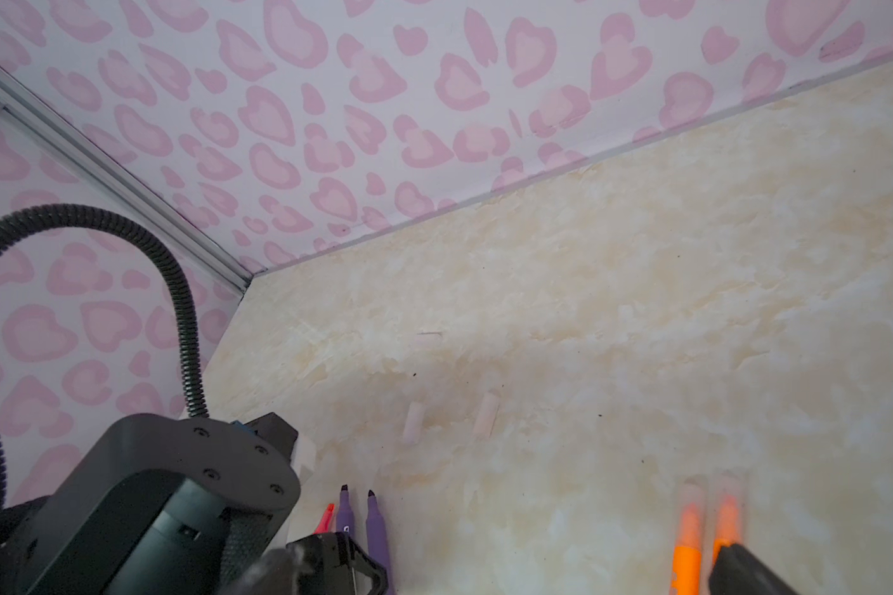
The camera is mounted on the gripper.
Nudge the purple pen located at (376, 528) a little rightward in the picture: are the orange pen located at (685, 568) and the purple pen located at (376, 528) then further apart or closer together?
closer together
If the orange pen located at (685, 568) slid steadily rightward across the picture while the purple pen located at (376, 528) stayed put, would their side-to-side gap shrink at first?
no
